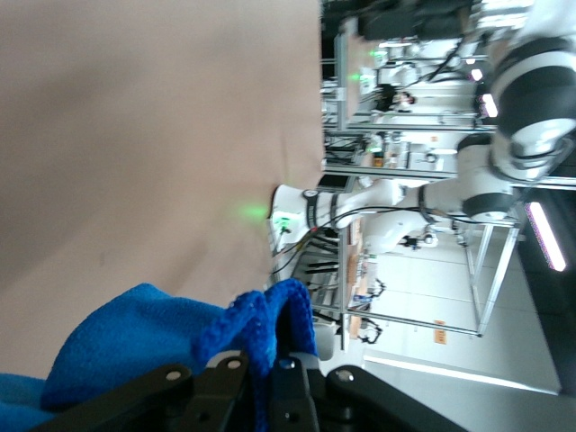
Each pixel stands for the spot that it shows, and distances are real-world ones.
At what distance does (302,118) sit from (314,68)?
25.5 cm

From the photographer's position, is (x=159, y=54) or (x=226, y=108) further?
(x=226, y=108)

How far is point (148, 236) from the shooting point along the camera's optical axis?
583 millimetres

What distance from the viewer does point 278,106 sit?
110.1 cm

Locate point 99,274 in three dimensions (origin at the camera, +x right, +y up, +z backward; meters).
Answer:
(-0.270, -0.077, -0.490)

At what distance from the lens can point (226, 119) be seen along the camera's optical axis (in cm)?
79.2

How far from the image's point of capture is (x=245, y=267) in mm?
972

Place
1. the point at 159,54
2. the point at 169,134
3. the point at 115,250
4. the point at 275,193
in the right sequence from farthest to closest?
the point at 275,193, the point at 169,134, the point at 159,54, the point at 115,250

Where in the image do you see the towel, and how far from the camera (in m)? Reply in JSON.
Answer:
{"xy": [152, 335], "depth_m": 0.155}

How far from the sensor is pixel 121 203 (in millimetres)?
515

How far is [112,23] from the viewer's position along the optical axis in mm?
468

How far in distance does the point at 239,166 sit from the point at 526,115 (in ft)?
1.980

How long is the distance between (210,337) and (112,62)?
491 mm

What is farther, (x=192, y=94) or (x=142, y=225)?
(x=192, y=94)

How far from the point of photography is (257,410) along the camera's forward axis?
114mm

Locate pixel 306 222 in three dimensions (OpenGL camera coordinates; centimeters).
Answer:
(5.0, -0.9, -111.1)

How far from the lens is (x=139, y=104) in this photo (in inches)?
20.91

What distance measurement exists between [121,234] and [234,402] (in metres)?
0.486
